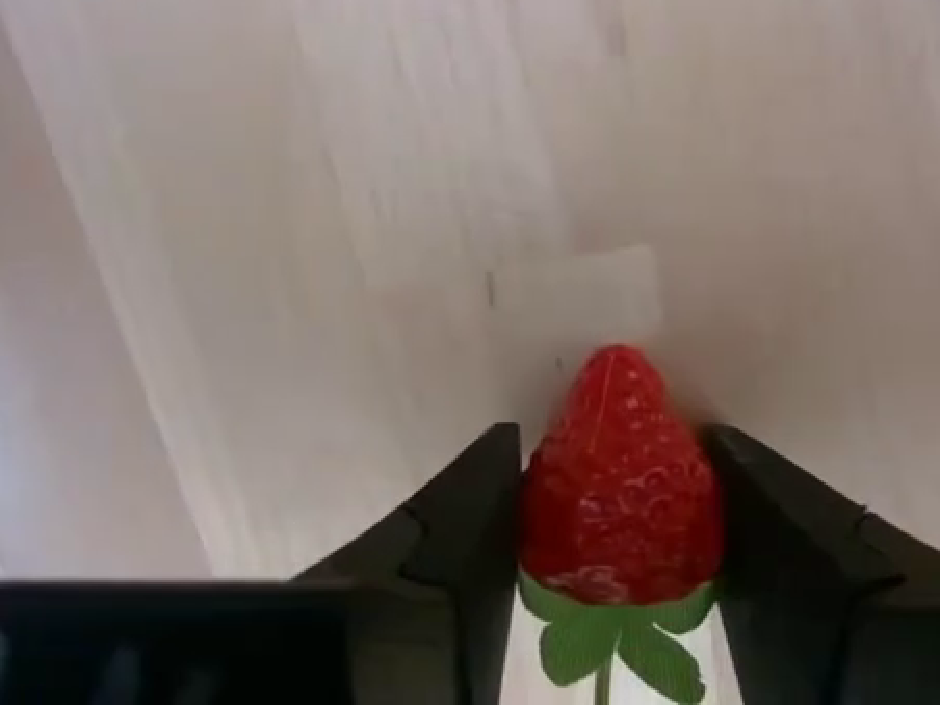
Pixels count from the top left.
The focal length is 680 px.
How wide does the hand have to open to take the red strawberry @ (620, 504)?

2.4 cm

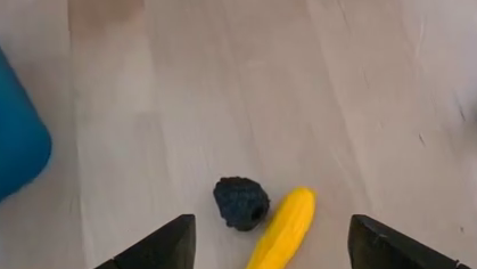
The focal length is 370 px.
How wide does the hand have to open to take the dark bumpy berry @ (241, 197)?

2.1 cm

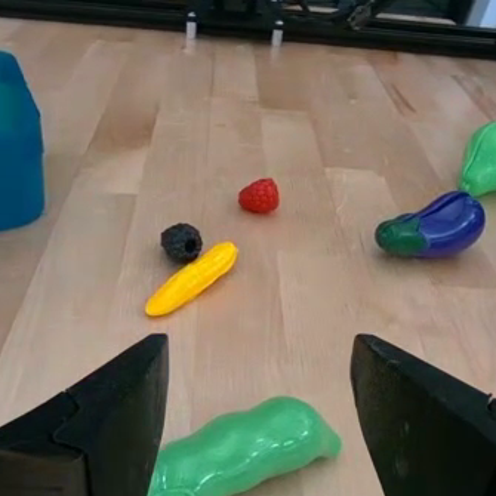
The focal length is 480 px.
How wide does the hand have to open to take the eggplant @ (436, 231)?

3.2 cm

